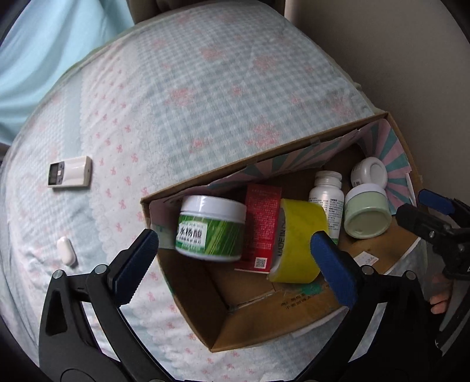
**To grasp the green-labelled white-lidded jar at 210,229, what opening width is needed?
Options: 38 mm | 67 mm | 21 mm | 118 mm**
67 mm

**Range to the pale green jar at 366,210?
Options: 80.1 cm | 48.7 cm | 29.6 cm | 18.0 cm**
18.0 cm

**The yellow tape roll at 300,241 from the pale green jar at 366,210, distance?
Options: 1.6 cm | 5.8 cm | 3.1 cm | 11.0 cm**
11.0 cm

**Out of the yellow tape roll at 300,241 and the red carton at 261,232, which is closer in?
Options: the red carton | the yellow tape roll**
the yellow tape roll

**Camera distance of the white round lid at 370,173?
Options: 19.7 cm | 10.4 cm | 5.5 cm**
19.7 cm

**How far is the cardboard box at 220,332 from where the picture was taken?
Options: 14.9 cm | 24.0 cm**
14.9 cm

